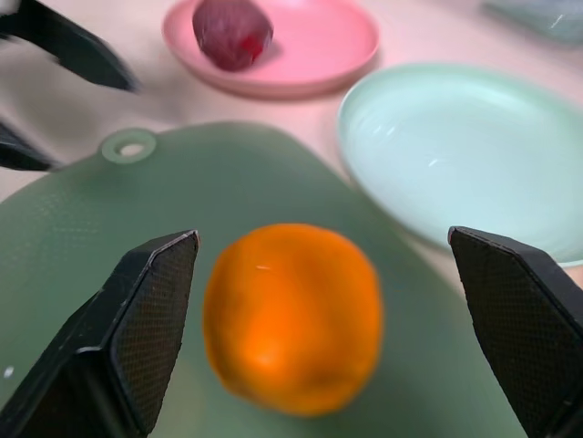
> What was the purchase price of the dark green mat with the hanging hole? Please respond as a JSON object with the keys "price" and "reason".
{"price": null, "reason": "The purchase price cannot be determined from the photo."}
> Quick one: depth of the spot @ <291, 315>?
Looking through the camera, the spot @ <291, 315> is about 10.9 cm away.
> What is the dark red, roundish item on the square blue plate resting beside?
The plate beneath the dark red item is round and pink, not square and blue.
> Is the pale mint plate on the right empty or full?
Empty
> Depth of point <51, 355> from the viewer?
As far as I can tell, point <51, 355> is 5.5 cm from the camera.
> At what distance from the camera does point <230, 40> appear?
Along the camera's viewing axis, point <230, 40> is 28.2 cm out.
